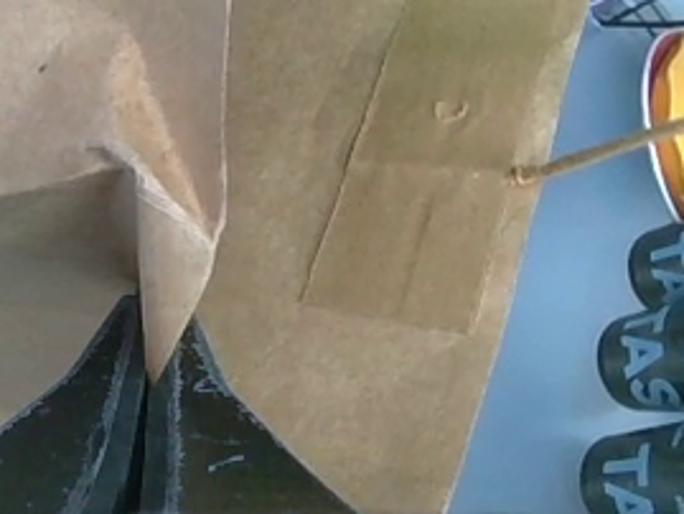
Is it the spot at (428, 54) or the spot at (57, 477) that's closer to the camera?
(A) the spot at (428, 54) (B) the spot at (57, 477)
(B) the spot at (57, 477)
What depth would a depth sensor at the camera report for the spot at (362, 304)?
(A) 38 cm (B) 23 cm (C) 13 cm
(B) 23 cm
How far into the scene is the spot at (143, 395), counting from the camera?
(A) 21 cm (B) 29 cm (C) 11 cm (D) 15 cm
(C) 11 cm
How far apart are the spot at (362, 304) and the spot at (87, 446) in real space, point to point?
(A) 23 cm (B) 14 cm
(B) 14 cm
